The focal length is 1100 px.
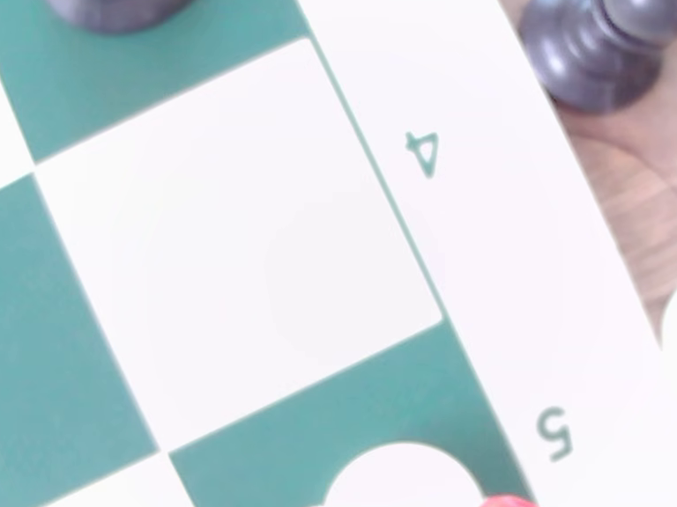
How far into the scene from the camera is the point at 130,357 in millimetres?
126

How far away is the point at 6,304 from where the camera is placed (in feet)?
0.410

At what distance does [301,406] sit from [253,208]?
0.079 feet

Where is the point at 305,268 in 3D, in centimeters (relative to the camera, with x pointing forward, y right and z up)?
(12.8, -0.4, -0.2)

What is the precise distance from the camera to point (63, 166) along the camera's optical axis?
12.7 centimetres

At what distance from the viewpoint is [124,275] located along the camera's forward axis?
0.414 feet

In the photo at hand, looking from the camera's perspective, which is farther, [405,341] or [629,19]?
[405,341]

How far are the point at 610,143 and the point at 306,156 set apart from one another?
0.125 feet

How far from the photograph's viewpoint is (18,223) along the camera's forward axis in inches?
4.95

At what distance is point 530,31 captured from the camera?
131 mm

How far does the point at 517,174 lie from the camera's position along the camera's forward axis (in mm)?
130

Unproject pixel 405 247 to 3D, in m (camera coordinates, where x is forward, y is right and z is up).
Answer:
(0.129, 0.008, 0.001)

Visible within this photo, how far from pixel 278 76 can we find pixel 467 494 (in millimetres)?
54

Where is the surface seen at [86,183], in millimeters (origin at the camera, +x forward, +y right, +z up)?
(127, -30, 9)

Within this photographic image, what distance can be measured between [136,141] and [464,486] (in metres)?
0.056

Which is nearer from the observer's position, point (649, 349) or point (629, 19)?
point (629, 19)

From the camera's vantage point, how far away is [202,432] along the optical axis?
4.95 inches

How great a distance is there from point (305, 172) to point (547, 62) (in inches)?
1.28

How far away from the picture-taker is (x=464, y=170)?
0.427 ft
